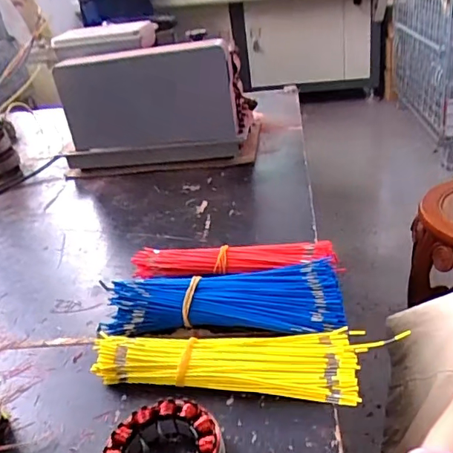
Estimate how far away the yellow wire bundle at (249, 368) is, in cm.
45.5
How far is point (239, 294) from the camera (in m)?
0.493
